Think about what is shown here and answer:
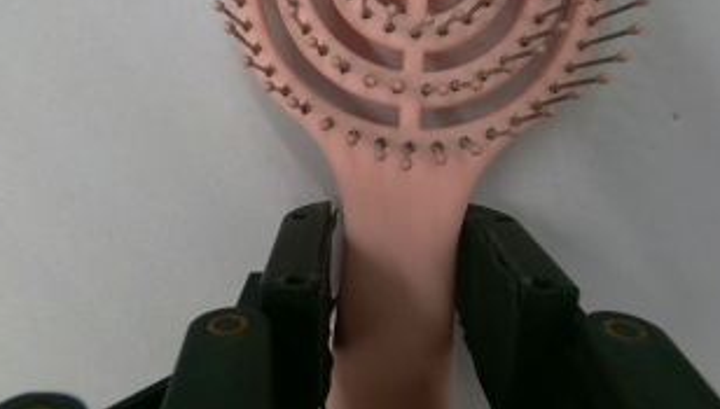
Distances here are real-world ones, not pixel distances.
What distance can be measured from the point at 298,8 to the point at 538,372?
6.2 cm

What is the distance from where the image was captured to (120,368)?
0.117 m

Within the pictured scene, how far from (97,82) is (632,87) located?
0.365 ft

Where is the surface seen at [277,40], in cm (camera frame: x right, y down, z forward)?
(-1.3, -2.6, 7.9)

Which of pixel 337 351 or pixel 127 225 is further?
pixel 127 225

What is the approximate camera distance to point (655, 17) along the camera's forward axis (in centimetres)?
10.2

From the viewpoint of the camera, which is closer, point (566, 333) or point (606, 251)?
point (566, 333)

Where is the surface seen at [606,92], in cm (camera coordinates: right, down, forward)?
(5.0, -2.3, 10.5)

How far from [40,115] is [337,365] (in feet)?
0.273

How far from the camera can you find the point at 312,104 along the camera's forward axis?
0.252 feet

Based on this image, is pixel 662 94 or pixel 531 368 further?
pixel 662 94

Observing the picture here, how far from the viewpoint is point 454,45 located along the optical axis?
0.248ft

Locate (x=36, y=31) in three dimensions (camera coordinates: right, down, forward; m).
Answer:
(-0.068, -0.037, 0.105)

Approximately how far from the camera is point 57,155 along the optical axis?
109mm

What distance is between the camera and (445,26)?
0.242 feet

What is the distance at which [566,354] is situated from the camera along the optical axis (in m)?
0.067

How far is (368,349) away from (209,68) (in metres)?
0.065

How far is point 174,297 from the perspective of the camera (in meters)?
0.114

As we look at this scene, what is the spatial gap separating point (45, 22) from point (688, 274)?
5.79 inches

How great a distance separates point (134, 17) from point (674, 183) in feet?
0.386

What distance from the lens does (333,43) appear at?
0.076 metres
